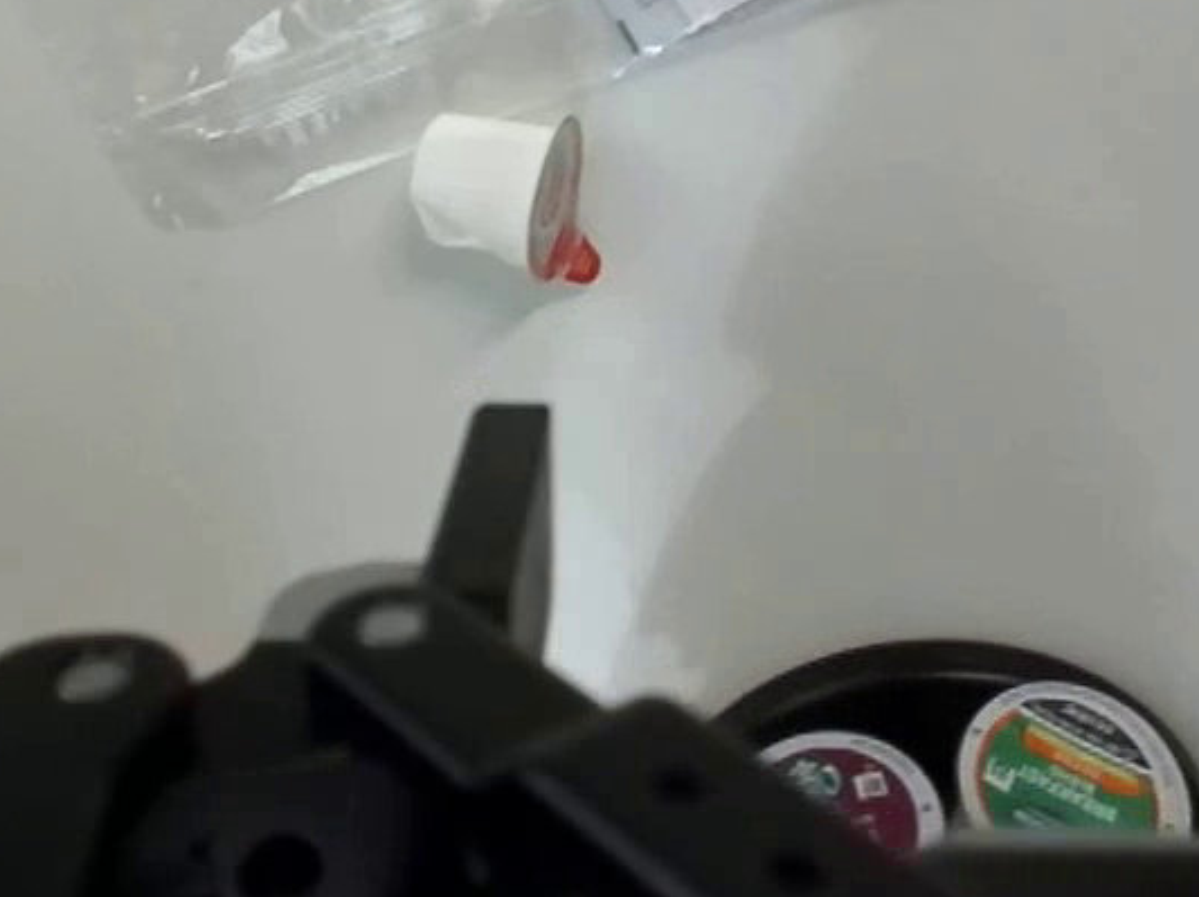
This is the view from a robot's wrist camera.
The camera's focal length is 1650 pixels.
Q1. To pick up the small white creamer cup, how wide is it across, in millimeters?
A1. About 35 mm.

